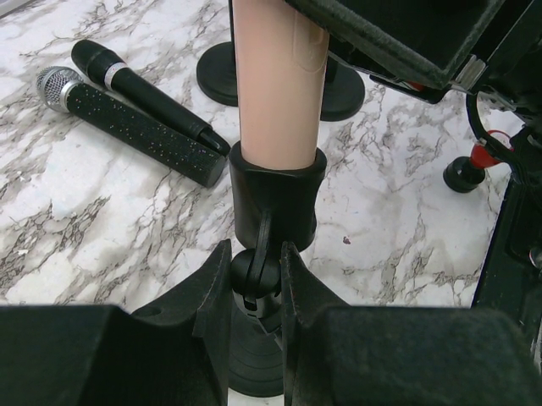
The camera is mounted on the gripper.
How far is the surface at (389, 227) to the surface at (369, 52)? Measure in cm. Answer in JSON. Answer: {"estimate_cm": 29.3}
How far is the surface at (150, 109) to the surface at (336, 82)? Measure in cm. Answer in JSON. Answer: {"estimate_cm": 24.1}
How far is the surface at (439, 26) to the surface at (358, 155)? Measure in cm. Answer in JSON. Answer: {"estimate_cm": 32.3}
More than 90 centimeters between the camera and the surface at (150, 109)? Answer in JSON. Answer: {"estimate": false}
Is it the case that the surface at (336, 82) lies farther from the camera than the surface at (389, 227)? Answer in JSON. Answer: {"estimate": true}
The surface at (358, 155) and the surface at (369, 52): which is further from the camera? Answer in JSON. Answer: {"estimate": "surface at (358, 155)"}
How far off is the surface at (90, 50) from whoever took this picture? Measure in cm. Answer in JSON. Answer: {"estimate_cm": 39.1}
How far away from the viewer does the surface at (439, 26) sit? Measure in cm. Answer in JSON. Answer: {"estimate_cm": 9.3}
